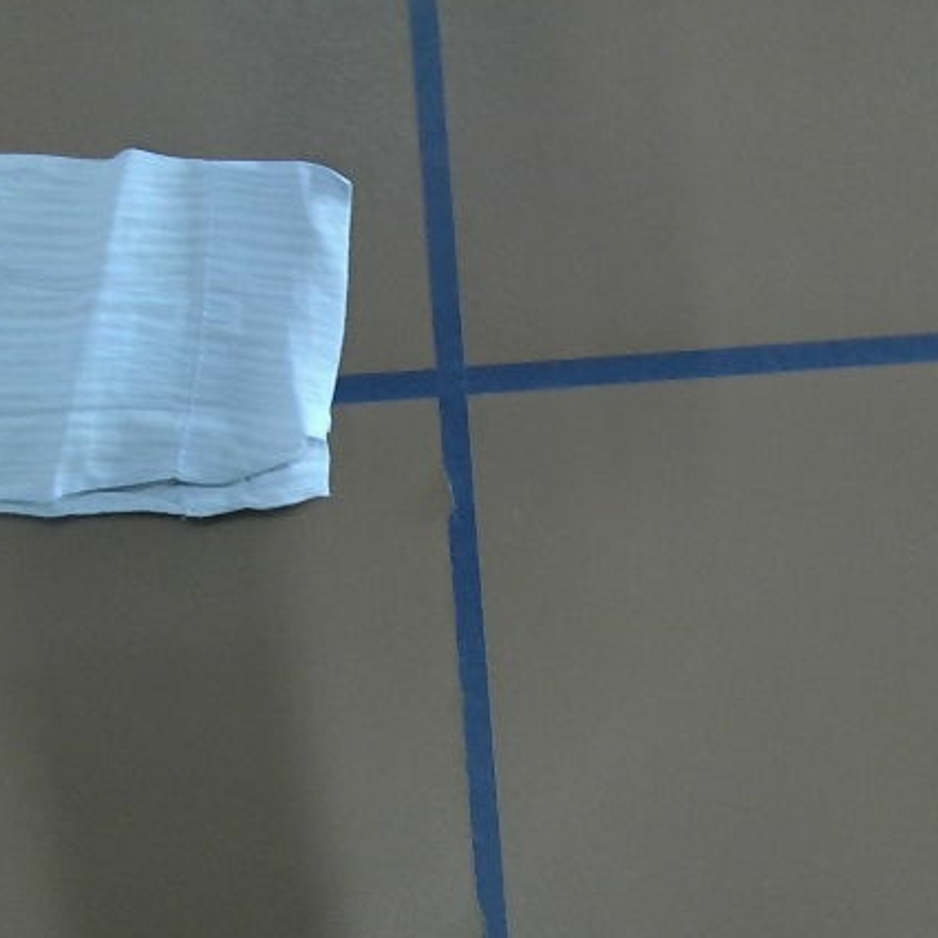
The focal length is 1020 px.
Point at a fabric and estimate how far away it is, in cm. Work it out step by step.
Location: (23, 334)
Edges: (52, 515), (65, 160)
Size in the image = √((65 − 52)² + (515 − 160)²) = 355 px
Physical size ≈ 12.2 cm
Distance = focal length × physical size ÷ size in the image = 1020 × 12.2 ÷ 355 = 35.1 cm
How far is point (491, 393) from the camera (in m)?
0.356
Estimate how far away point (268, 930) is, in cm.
35.0
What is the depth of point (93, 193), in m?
0.350
